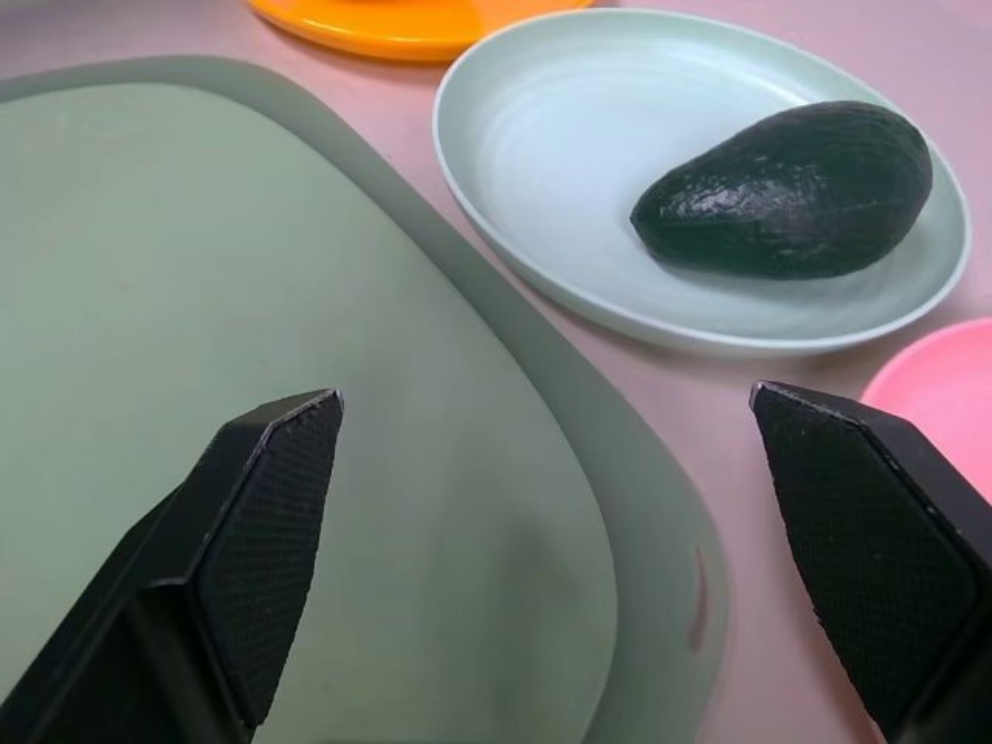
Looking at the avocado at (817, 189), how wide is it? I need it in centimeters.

5.6 cm

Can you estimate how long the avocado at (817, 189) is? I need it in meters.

0.088 m

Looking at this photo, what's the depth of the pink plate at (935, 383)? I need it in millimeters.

171 mm

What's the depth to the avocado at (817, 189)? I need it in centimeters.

18.5 cm

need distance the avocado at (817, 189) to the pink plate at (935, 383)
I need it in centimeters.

6.6 cm

